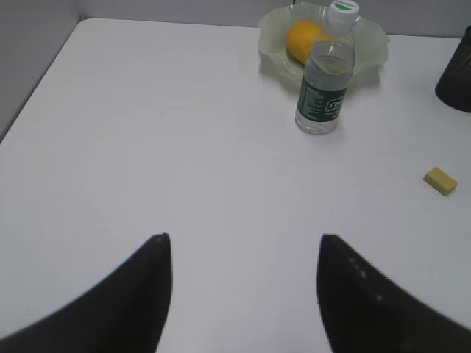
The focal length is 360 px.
> Scanning sideways across the image, starting from which edge, right or left, would the bottle at pixel 331,60 turn up later?
left
> If the image gets a direction arrow showing which way the bottle at pixel 331,60 must move to reach the gripper, does it point right or left?
left
> If a printer prints this photo starting from its bottom edge, which of the yellow eraser at pixel 437,178 or the bottle at pixel 331,60 gets printed first?
the yellow eraser
> Which vertical edge of the frame is not the closest one to the yellow eraser at pixel 437,178, right or left?
left
